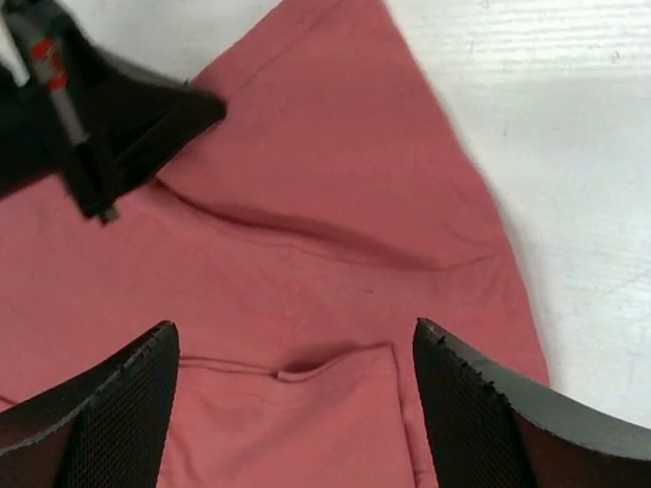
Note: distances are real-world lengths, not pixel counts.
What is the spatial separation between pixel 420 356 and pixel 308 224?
0.189 m

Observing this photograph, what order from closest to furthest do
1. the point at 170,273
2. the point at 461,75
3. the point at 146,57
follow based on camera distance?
the point at 461,75 → the point at 146,57 → the point at 170,273

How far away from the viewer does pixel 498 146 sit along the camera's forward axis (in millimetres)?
282

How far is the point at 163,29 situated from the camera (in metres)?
0.329

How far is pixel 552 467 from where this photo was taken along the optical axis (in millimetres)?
70

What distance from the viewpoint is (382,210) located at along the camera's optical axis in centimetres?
31.1

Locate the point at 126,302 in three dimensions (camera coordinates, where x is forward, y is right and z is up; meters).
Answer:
(0.394, -0.143, -0.042)

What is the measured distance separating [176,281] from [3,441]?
1.018ft

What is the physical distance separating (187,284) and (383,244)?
0.456 ft

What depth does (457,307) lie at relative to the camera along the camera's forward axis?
304mm

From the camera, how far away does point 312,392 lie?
35.2cm

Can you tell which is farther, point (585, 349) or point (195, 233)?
point (195, 233)

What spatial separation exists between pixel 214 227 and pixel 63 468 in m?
0.280

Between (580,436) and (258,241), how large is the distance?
0.276 meters

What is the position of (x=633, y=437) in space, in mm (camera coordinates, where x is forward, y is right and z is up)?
(77, 42, -26)

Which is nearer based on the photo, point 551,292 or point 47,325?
point 551,292

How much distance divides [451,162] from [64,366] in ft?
1.119

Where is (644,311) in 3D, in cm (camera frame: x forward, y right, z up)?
(27.7, 15.6, -3.3)

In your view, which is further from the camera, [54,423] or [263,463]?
[263,463]

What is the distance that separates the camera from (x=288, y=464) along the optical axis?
37.5 centimetres

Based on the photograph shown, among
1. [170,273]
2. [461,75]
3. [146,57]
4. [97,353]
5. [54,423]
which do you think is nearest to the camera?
[54,423]

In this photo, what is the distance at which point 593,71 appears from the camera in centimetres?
25.9

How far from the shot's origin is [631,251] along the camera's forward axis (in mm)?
272
